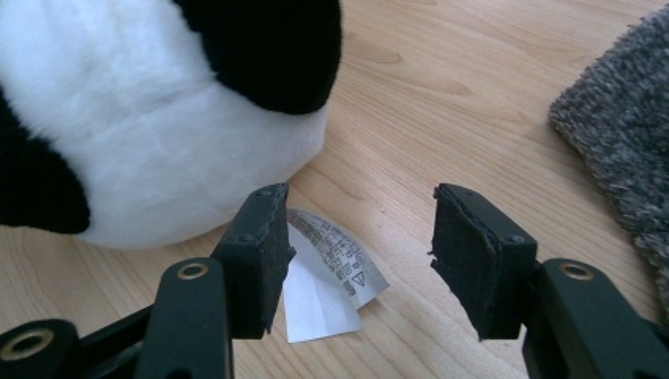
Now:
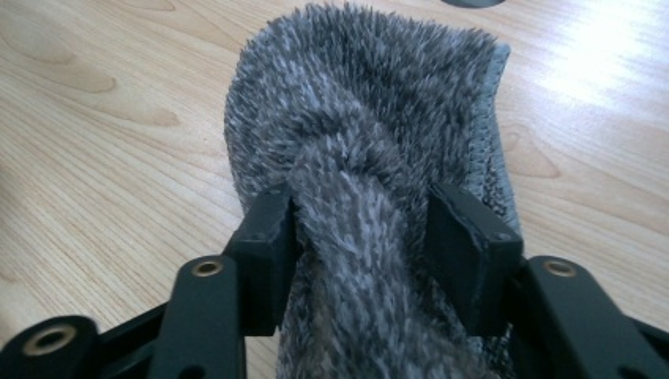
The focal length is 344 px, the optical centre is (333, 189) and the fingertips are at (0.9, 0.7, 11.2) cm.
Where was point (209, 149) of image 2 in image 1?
[508, 116]
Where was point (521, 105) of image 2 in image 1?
out of view
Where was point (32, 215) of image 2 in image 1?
[359, 151]
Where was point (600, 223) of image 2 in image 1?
out of view
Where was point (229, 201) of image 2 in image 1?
[542, 158]
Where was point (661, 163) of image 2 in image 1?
out of view
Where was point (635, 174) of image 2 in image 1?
out of view
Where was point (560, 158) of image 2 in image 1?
out of view
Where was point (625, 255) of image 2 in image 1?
out of view
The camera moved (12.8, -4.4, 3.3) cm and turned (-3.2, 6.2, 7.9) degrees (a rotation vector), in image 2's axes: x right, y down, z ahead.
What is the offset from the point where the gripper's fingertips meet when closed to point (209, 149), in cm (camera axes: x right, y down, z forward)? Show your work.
Match in image 1: (508, 116)
Lens distortion: small
Without the rotation = (508, 116) rotated by (3.2, -6.2, -7.9) degrees = (453, 79)
Disparity in x = 453 - 209 = 244 px
Pixels from centre = 453 - 333 = 120 px
Depth = (focal length · move right - pixels from centre · move ahead) / disparity = (344 · 12.8 - 120 · 3.3) / 244 = (4403.2 - 396) / 244 = 4007.2 / 244 = 16.4 cm
Right of the camera = (x - centre x) · depth / focal length = (209 - 333) · 16.4 / 344 = -5.9 cm
Down from the camera = (y - centre y) · depth / focal length = (149 - 189) · 16.4 / 344 = -1.9 cm
Offset = (right, down, depth) - fingertips = (-5.9, -1.9, 16.4) - (0.9, 0.7, 11.2) = (-6.8, -2.6, 5.2) cm
Is that point where the fingertips would close? no
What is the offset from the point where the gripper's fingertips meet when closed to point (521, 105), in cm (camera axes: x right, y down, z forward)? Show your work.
Match in image 1: out of view, so can't triangulate
Depth ≈ 15.5 cm
Right of the camera = (x - centre x) · depth / focal length = (521 - 333) · 15.5 / 344 = 8.5 cm
Down from the camera = (y - centre y) · depth / focal length = (105 - 189) · 15.5 / 344 = -3.8 cm
Offset = (right, down, depth) - fingertips = (8.5, -3.8, 15.5) - (0.9, 0.7, 11.2) = (7.6, -4.5, 4.3) cm
Is that point where the fingertips would close? no
